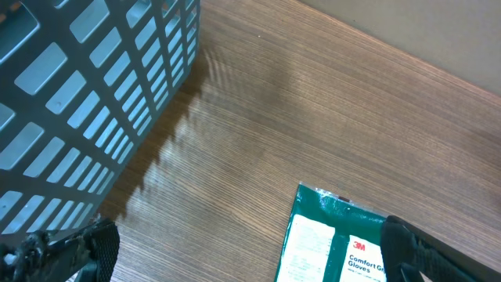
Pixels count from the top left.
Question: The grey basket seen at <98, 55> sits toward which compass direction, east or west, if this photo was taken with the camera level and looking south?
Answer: East.

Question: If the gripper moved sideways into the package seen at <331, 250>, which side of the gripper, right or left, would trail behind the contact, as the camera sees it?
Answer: Left.

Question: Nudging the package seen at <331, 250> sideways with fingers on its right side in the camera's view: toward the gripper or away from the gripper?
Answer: Toward the gripper.

